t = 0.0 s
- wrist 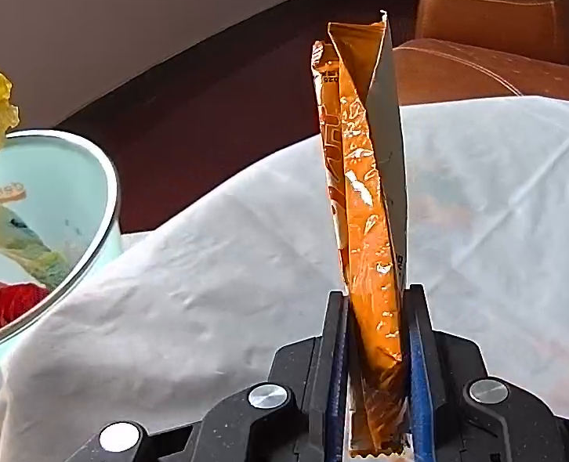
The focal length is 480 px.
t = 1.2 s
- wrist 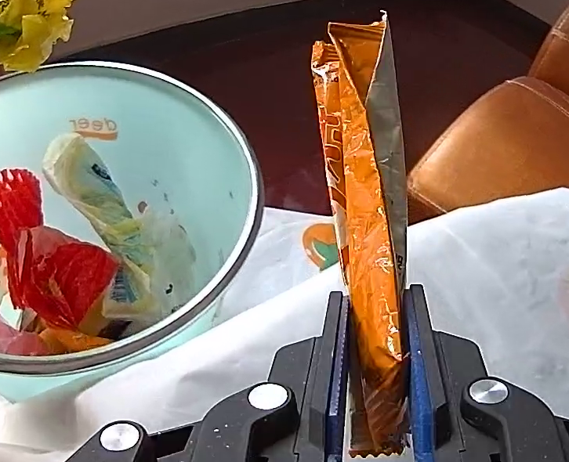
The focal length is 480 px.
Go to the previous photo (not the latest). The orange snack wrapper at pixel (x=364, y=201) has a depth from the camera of 12.3 centimeters.
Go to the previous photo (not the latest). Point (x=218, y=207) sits 26.4 centimeters from the camera.
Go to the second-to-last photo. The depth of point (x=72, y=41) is 129.7 centimeters.
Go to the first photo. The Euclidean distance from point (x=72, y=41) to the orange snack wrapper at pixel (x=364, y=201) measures 146.5 centimeters.
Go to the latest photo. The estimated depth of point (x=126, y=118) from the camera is 33.0 centimeters.
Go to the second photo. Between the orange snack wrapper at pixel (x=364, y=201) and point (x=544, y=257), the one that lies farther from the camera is point (x=544, y=257).
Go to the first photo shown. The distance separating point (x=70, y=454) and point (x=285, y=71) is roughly 186.3 centimeters.
